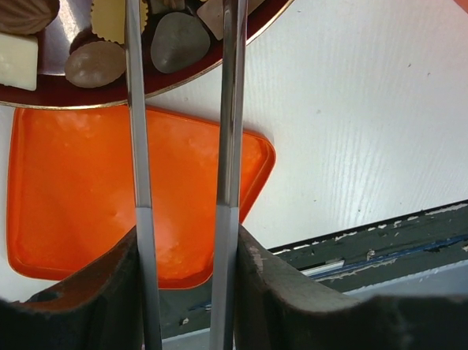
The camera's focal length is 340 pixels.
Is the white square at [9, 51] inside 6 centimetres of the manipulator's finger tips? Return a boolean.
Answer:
False
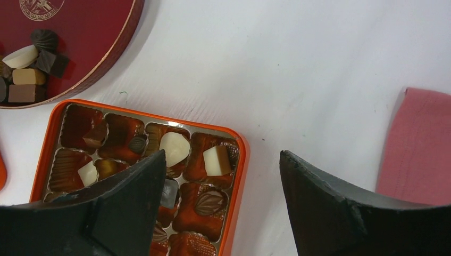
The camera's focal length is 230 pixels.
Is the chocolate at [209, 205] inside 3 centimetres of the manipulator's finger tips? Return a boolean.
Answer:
False
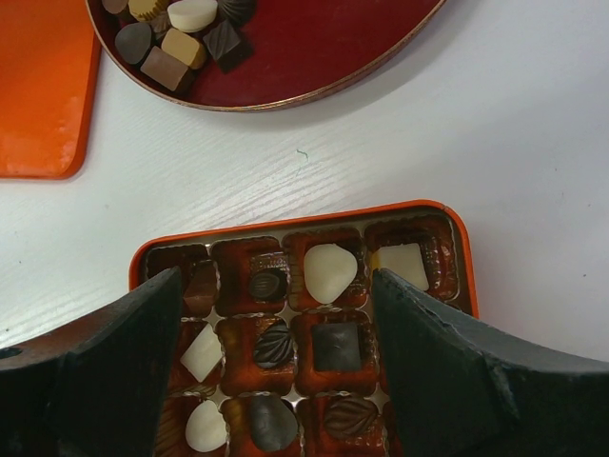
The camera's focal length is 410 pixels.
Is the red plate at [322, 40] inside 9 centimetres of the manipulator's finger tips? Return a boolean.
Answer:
False
